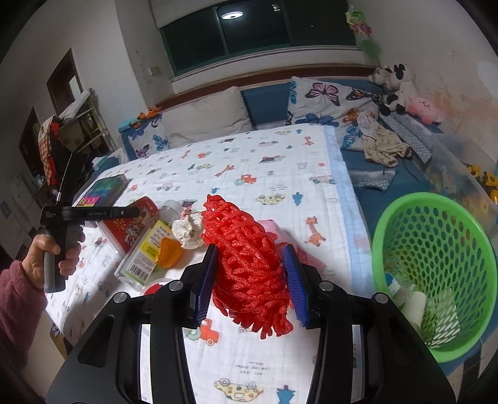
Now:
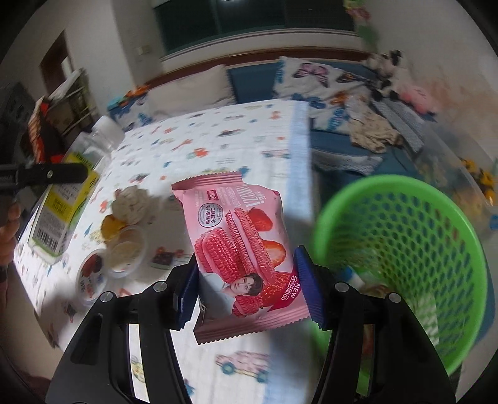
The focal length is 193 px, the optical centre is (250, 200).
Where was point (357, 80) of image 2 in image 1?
[365, 96]
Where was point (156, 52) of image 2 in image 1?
[165, 73]
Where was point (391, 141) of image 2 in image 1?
[401, 154]
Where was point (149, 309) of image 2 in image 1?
on the gripper
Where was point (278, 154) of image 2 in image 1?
[323, 180]
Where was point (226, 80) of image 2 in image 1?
[241, 101]
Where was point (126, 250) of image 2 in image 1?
hidden
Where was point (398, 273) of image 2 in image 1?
[423, 274]
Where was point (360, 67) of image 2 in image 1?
[366, 83]
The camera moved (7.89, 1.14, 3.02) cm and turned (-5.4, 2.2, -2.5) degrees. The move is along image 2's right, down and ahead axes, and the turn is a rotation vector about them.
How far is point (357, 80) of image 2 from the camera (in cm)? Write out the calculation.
Same point in image 1: (365, 96)
Lens distortion: too large to triangulate
Depth by eye ≈ 83.9 cm
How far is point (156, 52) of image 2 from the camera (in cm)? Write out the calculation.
Same point in image 1: (165, 73)
Lens distortion: too large to triangulate
Depth by eye ≈ 141.6 cm
